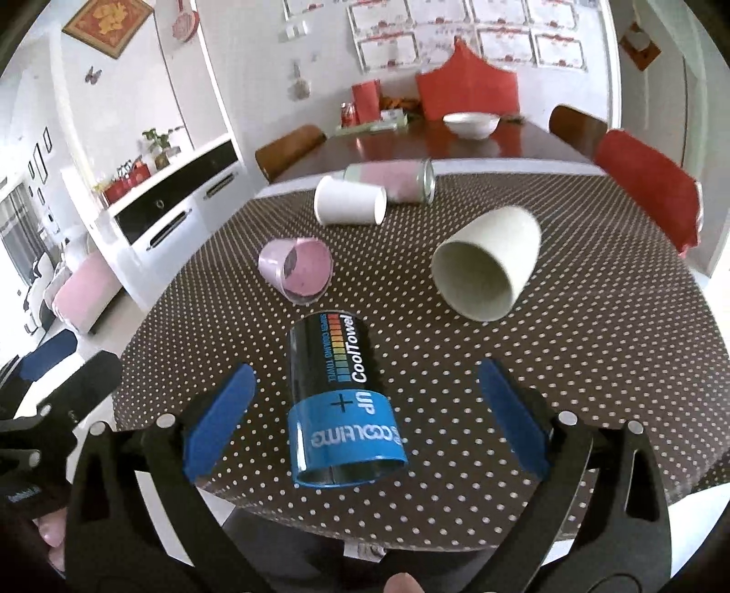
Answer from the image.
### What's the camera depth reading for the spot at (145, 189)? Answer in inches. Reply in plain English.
I'd estimate 34.5 inches.

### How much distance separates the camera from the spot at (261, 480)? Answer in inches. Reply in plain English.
6.3 inches or so.

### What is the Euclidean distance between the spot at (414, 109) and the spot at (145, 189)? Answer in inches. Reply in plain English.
I'd say 47.9 inches.

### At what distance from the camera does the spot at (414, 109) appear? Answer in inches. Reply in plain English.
40.8 inches or so.

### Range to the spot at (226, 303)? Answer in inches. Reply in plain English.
I'd estimate 13.2 inches.

